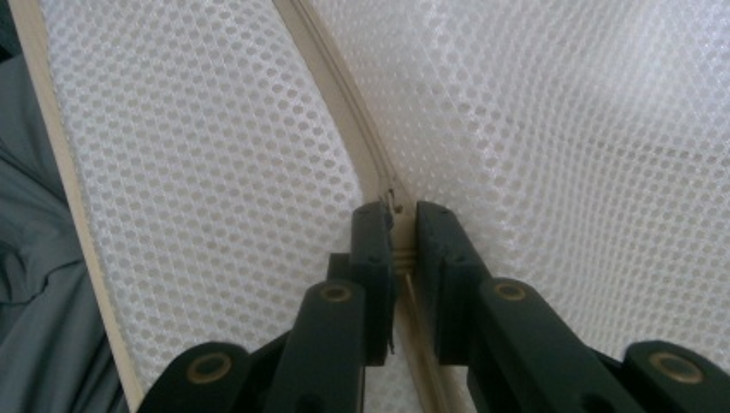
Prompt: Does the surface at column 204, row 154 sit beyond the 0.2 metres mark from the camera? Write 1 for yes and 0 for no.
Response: 0

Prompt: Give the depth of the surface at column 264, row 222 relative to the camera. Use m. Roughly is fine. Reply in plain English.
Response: The range from the camera to the surface at column 264, row 222 is 0.09 metres.

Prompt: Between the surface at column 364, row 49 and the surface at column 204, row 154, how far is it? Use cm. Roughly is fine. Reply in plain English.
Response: From the surface at column 204, row 154 to the surface at column 364, row 49 it is 5 centimetres.

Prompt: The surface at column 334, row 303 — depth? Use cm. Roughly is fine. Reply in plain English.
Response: The distance between the lens and the surface at column 334, row 303 is 6 centimetres.

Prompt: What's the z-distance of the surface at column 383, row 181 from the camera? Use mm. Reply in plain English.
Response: The distance between the lens and the surface at column 383, row 181 is 94 millimetres.

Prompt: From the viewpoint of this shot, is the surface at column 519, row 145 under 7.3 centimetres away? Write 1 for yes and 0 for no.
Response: 0

